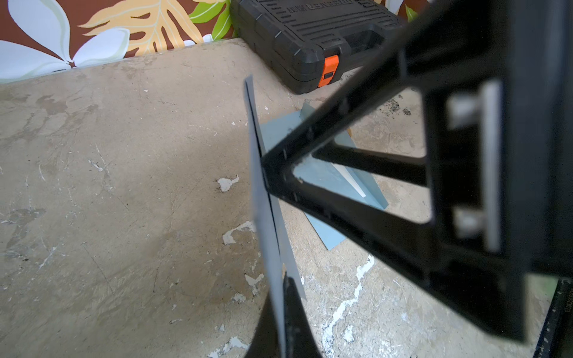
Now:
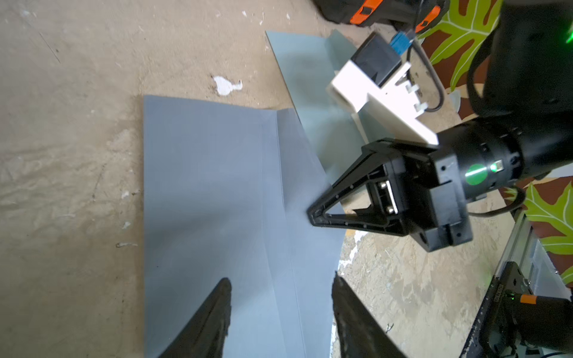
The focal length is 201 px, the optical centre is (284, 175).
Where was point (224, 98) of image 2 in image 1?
[227, 193]
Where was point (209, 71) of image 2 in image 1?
[214, 177]
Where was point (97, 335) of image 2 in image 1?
out of view
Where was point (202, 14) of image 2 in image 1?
[204, 139]
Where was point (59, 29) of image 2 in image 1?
[127, 190]
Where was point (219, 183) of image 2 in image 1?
[231, 259]
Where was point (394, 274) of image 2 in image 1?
[409, 303]
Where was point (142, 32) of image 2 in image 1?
[169, 170]
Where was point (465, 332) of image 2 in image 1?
[527, 357]
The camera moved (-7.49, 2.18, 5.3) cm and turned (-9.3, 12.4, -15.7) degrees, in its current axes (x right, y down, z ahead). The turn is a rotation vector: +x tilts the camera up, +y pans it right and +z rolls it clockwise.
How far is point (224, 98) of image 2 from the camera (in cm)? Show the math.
In image 1: (227, 193)
Lens distortion: small
With the camera's turn undone = (227, 193) rotated by (9.3, -12.4, 15.7) degrees = (178, 137)
Shift in x = 178 - 224 = -46 px
Pixels from centre = 178 - 284 = -106 px
Depth = (focal length * move right - pixels from centre * move ahead) / shift = (201 * (-7.49) - (-106) * 5.3) / (-46) = (-1505.49 - (-561.8)) / (-46) = -943.69 / (-46) = 20.5 cm
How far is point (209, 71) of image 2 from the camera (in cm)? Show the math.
In image 1: (214, 177)
Lens distortion: small, but non-square pixels can throw off triangulation
Depth ≈ 20.3 cm
